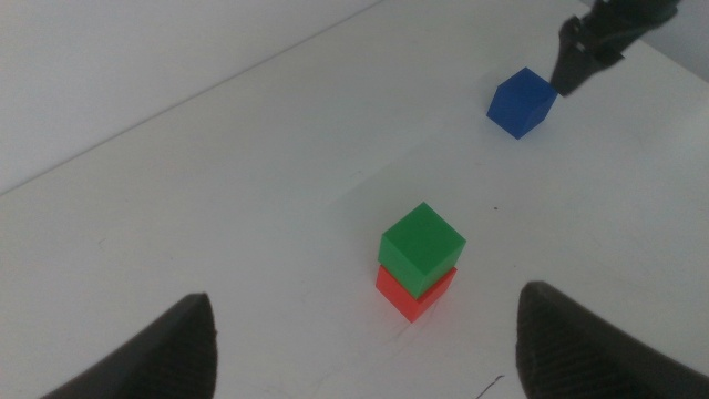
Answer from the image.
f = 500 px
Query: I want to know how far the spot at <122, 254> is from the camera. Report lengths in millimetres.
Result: 527mm
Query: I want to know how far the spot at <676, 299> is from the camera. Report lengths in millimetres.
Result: 491mm
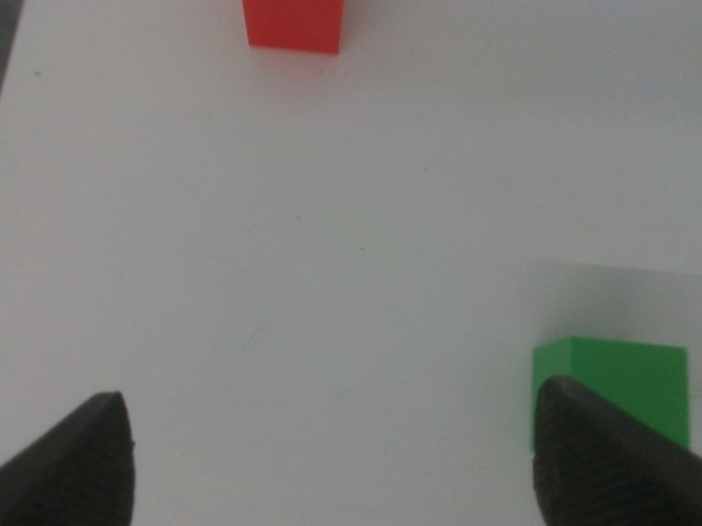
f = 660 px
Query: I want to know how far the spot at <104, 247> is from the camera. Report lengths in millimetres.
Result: 335mm
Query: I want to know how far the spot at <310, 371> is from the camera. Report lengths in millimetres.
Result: 322mm
